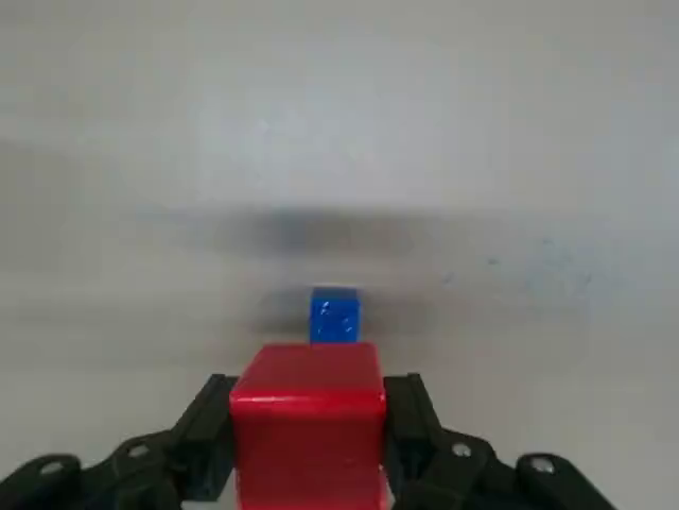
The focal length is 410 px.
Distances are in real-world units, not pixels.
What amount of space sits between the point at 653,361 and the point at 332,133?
0.982 feet

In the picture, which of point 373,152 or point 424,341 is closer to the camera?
point 373,152

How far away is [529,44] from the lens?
273 millimetres

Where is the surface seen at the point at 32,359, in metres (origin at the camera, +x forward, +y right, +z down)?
(0.299, -0.228, 0.074)

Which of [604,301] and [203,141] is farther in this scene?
[604,301]

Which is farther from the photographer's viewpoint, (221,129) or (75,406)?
(75,406)

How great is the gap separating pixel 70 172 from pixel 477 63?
287 mm

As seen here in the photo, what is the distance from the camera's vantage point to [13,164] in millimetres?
277

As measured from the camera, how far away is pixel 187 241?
0.288 m

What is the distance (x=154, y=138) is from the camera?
0.276 metres

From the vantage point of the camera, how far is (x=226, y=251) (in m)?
0.290

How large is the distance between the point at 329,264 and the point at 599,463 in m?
0.273

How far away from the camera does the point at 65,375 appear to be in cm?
30.2

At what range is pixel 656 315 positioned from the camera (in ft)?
1.012

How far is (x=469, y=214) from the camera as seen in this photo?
0.955 feet

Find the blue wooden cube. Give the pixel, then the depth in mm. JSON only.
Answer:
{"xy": [333, 316], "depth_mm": 264}

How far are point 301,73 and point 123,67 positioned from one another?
117mm

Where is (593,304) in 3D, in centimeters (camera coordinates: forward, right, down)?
(30.5, 18.8, 3.4)
